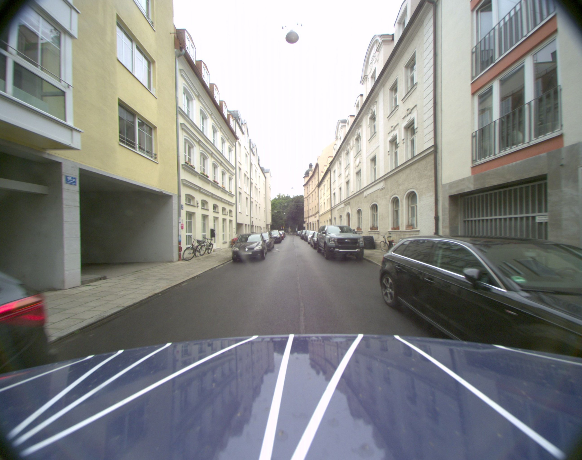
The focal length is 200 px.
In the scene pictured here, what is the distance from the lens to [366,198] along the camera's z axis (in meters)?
16.4

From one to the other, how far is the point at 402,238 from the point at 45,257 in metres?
13.4

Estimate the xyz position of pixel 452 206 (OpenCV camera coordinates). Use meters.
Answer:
(5.98, -0.97, 7.64)

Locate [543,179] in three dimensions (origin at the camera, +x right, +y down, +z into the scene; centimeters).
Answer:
(592, -124, 481)

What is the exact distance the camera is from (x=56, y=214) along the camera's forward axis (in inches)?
193

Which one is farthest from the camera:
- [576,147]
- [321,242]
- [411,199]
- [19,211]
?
[321,242]

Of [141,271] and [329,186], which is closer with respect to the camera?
[141,271]

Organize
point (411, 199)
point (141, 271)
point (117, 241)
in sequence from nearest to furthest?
1. point (141, 271)
2. point (117, 241)
3. point (411, 199)

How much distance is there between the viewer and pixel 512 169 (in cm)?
545

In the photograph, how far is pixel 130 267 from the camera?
903cm

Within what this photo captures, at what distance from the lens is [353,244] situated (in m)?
10.1

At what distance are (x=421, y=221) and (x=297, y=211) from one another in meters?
63.8

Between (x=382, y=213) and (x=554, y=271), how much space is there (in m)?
11.9

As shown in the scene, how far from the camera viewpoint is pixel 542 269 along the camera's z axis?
219 centimetres

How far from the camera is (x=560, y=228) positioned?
4.52 metres

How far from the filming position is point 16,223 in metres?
4.93

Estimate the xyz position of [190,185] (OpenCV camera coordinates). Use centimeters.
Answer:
(-549, -253, 1103)

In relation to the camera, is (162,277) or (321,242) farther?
(321,242)

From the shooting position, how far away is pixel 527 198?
5.53 metres

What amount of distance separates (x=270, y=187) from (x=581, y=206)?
4210 cm

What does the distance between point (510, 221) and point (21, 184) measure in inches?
510

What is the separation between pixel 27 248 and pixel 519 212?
12805 millimetres

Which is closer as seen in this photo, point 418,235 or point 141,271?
point 141,271
